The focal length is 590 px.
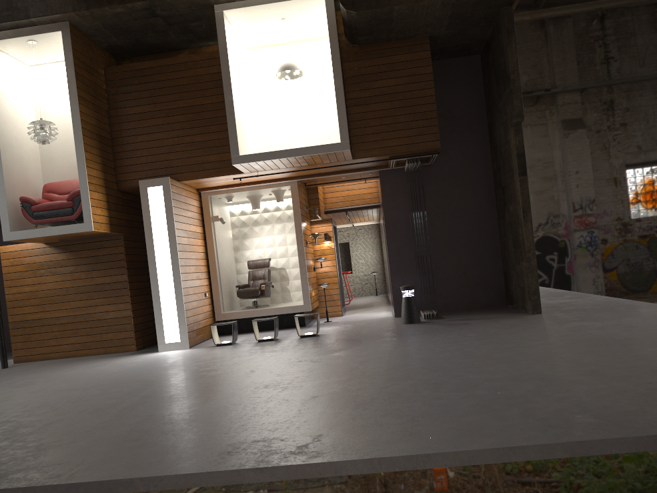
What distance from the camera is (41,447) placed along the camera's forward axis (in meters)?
4.58

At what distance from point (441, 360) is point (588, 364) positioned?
1.58m

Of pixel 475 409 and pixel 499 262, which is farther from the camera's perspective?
pixel 499 262

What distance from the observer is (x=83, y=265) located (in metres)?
11.2

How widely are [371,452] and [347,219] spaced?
13943 mm

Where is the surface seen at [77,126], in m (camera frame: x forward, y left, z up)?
(10.04, 4.22, 2.01)

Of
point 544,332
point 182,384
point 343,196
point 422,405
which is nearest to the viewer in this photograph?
point 422,405

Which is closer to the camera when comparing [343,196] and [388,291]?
[343,196]

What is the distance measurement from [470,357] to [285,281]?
7793 millimetres

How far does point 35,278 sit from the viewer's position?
11.2 metres

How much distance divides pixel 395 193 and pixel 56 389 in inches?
289

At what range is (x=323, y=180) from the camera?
12929 mm

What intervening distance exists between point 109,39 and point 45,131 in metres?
2.16

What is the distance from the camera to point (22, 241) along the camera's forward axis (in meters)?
10.4

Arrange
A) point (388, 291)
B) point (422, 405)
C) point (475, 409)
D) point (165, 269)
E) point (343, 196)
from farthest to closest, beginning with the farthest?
1. point (388, 291)
2. point (343, 196)
3. point (165, 269)
4. point (422, 405)
5. point (475, 409)

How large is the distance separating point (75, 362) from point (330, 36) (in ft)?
23.3

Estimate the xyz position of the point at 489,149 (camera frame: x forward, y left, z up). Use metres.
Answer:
(12.00, -3.23, 1.95)

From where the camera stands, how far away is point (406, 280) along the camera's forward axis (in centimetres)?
1206

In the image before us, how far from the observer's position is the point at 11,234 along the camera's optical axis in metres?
10.1

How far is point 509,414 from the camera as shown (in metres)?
4.08

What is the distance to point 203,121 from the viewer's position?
36.3 feet

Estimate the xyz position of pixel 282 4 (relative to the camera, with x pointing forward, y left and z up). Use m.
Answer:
(10.14, 0.77, 4.05)

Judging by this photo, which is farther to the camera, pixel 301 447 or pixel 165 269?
pixel 165 269
